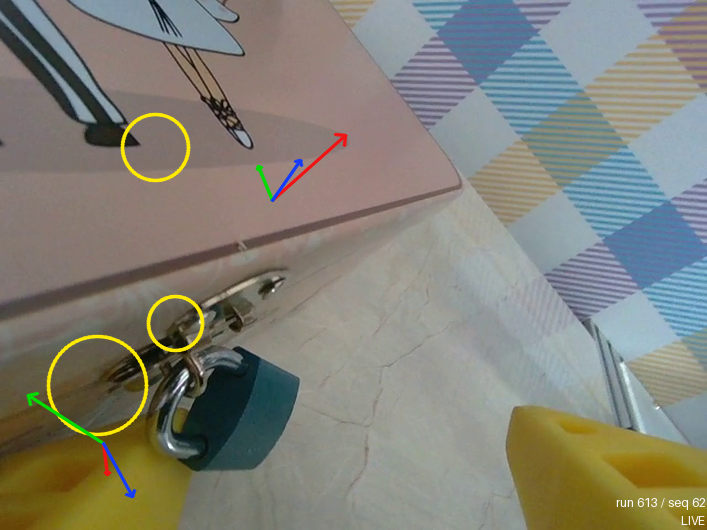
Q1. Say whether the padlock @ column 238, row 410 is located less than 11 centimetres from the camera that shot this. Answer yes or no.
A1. yes

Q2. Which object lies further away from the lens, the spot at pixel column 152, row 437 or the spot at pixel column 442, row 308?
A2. the spot at pixel column 442, row 308

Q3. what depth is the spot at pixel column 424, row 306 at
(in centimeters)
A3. 27.6 centimetres

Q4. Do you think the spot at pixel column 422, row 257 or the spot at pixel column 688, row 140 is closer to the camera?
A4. the spot at pixel column 422, row 257

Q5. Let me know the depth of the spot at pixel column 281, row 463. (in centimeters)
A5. 14.2 centimetres

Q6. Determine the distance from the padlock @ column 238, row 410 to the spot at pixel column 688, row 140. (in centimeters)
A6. 62.4 centimetres

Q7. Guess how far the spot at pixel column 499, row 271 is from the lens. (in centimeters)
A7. 43.3 centimetres

